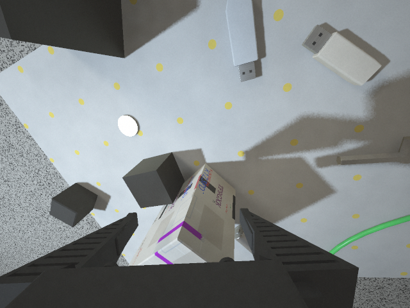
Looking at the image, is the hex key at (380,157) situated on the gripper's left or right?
right

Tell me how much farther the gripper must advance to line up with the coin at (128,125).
73 mm

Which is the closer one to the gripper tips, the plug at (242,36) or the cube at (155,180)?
the cube

